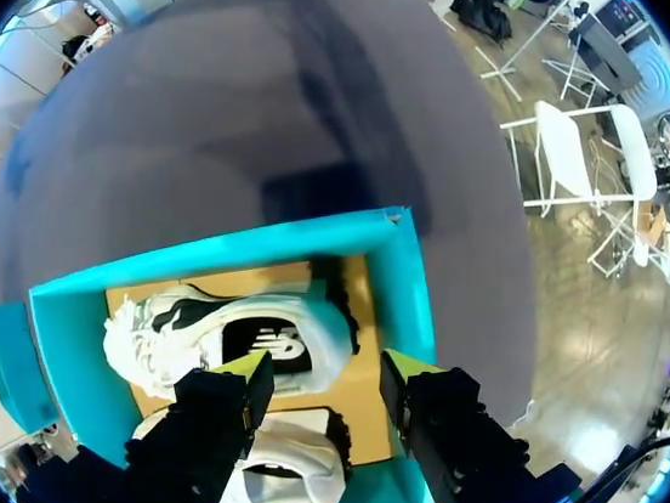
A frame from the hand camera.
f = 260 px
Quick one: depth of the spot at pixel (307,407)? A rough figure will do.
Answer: About 252 millimetres
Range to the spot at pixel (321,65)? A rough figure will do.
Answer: About 280 millimetres
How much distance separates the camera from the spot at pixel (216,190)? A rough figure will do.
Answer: About 268 millimetres
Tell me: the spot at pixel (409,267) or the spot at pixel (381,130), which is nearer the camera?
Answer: The spot at pixel (409,267)
